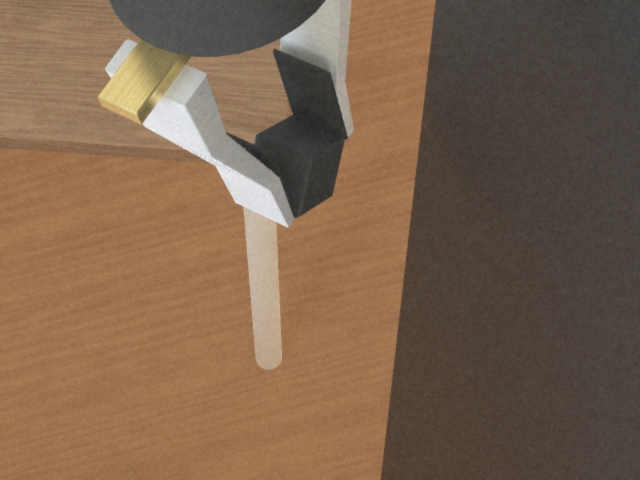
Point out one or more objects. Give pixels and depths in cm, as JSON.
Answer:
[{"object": "block", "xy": [304, 159], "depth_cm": 55.0}]

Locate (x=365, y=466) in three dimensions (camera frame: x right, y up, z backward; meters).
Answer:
(0.047, -0.232, -1.631)

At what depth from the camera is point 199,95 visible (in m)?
0.455

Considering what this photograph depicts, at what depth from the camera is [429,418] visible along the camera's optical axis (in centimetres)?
67.7

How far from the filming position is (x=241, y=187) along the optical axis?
54.4cm

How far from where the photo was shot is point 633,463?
0.404 m

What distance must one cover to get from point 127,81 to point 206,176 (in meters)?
1.342

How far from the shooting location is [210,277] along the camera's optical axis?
5.676 ft

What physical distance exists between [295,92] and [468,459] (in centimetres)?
16.2

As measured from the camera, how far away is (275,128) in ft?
1.845

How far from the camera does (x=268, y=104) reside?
129.0cm

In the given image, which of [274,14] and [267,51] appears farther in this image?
[267,51]

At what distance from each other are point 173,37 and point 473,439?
22.5cm

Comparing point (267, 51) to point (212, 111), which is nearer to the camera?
point (212, 111)

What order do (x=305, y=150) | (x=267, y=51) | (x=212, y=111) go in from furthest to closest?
(x=267, y=51) → (x=305, y=150) → (x=212, y=111)

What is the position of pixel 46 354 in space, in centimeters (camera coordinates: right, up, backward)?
(-29.0, -12.1, -168.7)

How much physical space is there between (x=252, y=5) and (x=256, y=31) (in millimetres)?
11

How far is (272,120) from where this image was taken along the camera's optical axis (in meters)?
1.283
